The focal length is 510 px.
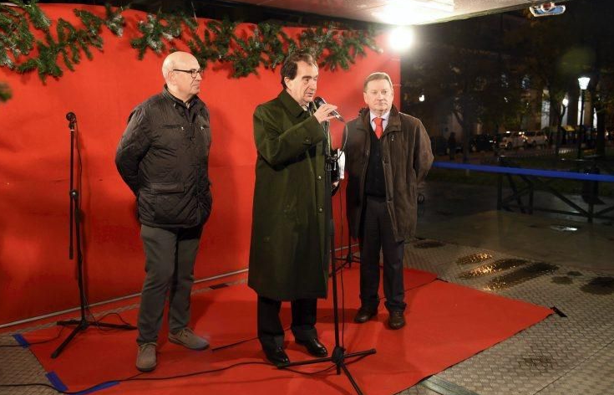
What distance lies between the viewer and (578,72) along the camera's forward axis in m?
22.7

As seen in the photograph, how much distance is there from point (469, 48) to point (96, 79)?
794 inches

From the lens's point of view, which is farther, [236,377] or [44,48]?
[44,48]

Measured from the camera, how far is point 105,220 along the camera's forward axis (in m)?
4.78

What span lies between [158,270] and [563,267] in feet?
14.9

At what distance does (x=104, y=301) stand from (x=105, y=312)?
9.2 inches

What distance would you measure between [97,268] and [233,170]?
167 centimetres

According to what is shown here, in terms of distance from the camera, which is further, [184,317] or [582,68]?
[582,68]

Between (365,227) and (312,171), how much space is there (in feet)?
3.61

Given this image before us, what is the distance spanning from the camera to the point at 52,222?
4.47 metres

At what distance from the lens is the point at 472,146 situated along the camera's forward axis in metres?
32.4

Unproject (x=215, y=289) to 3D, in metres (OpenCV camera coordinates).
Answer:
(-0.94, 0.94, 5.24)

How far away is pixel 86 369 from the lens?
11.6 ft

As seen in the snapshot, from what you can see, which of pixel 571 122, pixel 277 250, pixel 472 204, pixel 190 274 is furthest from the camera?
pixel 571 122

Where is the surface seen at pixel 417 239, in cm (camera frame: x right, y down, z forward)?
(157, 60, 718)

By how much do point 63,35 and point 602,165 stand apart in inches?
334

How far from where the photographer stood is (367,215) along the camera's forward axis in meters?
4.18

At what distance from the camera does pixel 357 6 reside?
5.43 meters

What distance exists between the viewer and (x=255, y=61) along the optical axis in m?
5.44

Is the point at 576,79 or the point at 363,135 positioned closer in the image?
the point at 363,135

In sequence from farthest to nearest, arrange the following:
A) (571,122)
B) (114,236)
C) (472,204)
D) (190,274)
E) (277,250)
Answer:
1. (571,122)
2. (472,204)
3. (114,236)
4. (190,274)
5. (277,250)

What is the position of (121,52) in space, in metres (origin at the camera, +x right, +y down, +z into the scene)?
(-1.69, -1.32, 4.65)

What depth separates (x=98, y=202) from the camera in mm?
4721
